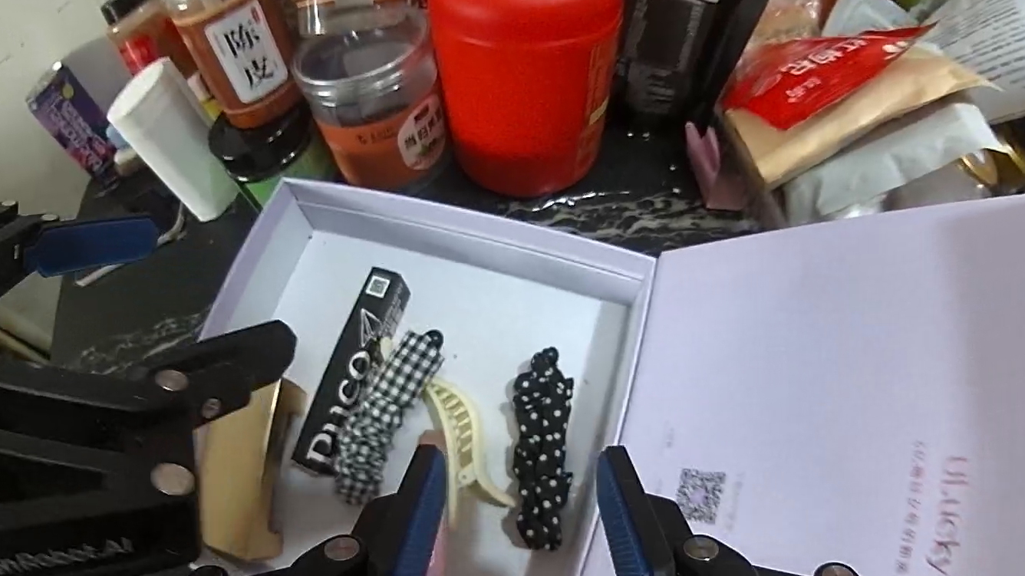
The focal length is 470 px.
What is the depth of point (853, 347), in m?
0.13
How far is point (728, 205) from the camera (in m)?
0.30
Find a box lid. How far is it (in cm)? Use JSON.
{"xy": [877, 347], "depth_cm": 12.3}
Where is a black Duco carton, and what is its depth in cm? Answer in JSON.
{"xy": [353, 392], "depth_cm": 23.2}
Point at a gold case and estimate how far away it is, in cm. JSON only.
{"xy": [240, 485], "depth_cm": 20.1}
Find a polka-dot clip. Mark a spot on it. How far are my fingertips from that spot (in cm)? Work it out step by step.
Where the fingertips would meet: at (526, 461), depth ≈ 12.9 cm
Polka-dot clip: at (544, 452), depth ≈ 22.2 cm
Forward = object depth - fingertip depth = 22.2 - 12.9 = 9.3 cm
Right of the fingertips ≈ 0.9 cm
Down from the fingertips ≈ 2.2 cm
Distance = √(forward² + right² + down²) = √(9.3² + 0.9² + 2.2²) = 9.6 cm
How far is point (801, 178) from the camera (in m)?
0.24
